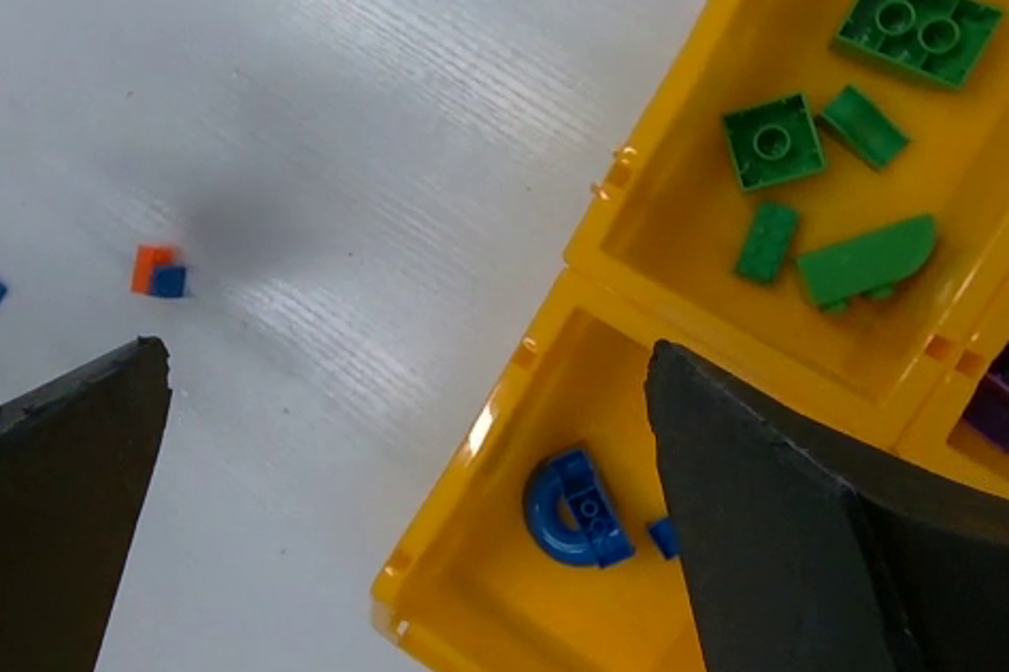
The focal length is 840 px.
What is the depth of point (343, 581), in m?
0.39
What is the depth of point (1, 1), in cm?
46.3
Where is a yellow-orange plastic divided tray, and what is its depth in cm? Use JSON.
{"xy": [580, 656], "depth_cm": 35.5}
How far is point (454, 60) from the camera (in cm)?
38.2
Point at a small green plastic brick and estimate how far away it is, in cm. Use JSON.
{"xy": [916, 26], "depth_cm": 30.9}
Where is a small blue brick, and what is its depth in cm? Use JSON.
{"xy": [169, 277], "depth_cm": 41.8}
